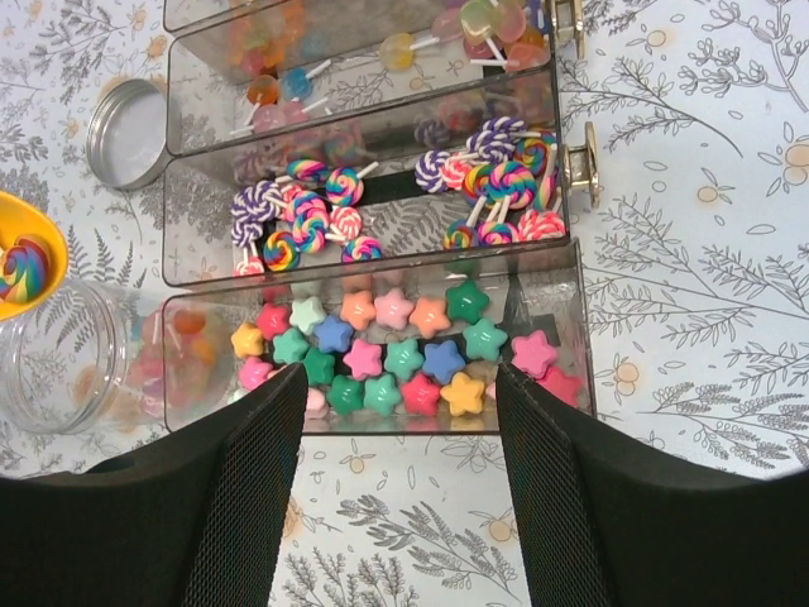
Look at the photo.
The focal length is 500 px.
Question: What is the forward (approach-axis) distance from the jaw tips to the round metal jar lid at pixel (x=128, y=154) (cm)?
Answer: 26.4cm or so.

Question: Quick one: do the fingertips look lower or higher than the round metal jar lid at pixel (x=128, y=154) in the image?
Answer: In the image, the fingertips appear lower than the round metal jar lid at pixel (x=128, y=154).

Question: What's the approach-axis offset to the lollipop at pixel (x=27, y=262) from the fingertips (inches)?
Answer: 2.1in or so.

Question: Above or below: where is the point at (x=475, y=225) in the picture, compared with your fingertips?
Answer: The point at (x=475, y=225) appears above the fingertips in the picture.

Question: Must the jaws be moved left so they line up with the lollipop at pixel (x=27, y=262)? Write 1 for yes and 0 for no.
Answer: 1

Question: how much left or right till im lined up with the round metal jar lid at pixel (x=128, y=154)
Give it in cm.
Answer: 22.1cm to the left to line up with the round metal jar lid at pixel (x=128, y=154).

